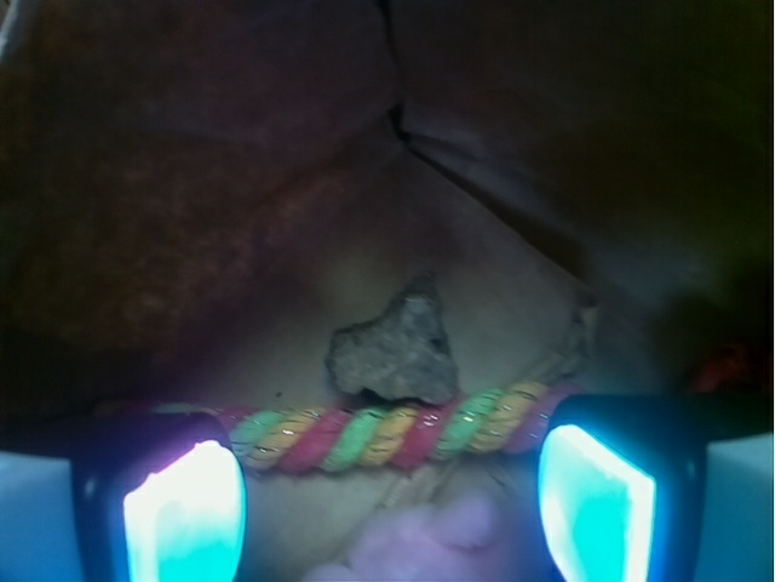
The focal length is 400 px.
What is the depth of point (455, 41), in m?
0.099
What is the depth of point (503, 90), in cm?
10.7
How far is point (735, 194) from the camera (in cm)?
9.0
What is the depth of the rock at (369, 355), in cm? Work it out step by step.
Physical span ≈ 3.4 cm
Edge pixels: (326, 367), (445, 336)
Span in the image = √((445 - 326)² + (367 - 336)²) = 123 px
Depth = focal length × physical span / span in the image = 400 × 3.4 / 123 = 11.1 cm
